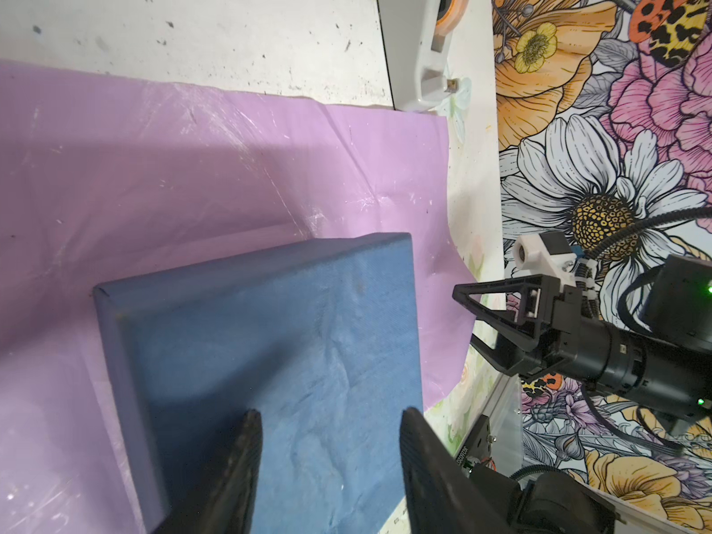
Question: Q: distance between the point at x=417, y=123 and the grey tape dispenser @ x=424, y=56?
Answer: approximately 53 millimetres

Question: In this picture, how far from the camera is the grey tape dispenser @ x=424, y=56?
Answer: approximately 252 millimetres

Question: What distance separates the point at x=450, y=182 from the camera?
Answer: approximately 373 millimetres

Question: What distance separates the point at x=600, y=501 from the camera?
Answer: approximately 350 millimetres

